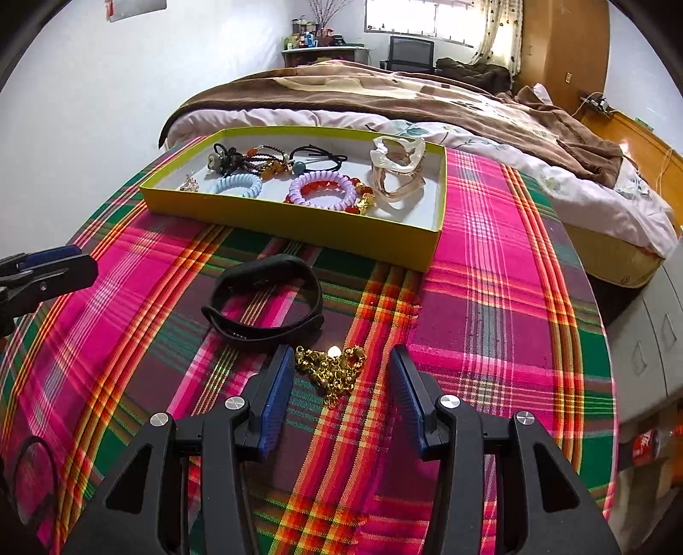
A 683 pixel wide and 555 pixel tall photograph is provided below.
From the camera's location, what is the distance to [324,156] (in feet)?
0.865

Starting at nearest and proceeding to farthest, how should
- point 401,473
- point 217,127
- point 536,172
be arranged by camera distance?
point 401,473
point 536,172
point 217,127

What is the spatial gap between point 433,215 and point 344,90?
32.94 inches

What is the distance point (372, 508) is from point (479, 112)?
3.687 ft

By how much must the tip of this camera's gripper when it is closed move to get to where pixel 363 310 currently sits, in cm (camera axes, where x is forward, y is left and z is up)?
(1.5, -1.2, 2.4)

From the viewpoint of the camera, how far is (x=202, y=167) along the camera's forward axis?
0.887 feet

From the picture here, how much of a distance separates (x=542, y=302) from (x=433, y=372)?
0.103 metres

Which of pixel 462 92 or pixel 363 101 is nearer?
pixel 363 101

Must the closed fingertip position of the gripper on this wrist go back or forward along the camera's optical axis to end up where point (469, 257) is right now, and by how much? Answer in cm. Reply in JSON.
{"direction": "forward", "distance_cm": 4.1}

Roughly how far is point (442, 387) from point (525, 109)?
178.7 centimetres

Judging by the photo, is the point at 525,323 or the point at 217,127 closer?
the point at 525,323

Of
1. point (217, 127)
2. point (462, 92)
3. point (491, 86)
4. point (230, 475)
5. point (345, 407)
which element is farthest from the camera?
point (491, 86)

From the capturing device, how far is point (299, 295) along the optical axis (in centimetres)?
15.1

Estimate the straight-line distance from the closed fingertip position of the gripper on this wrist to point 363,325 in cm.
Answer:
2.2

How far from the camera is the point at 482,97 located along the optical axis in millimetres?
1116

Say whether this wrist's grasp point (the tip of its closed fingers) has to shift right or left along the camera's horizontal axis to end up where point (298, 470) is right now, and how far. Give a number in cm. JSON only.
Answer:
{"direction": "left", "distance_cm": 1.9}

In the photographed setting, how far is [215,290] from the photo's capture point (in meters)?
0.136

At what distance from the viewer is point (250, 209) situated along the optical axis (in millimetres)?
166

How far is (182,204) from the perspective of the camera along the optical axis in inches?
7.37

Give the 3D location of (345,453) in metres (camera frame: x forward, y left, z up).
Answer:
(0.097, -0.003, -0.072)

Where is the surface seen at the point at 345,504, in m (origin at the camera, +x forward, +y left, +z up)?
(0.082, -0.002, -0.091)

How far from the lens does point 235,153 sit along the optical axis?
249 millimetres

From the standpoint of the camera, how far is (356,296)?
150 mm

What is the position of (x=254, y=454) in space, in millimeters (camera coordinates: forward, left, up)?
(63, 25, -50)

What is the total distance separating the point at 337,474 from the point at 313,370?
0.051m

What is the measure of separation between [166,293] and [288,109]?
2.155 feet

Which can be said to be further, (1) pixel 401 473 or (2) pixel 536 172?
(2) pixel 536 172
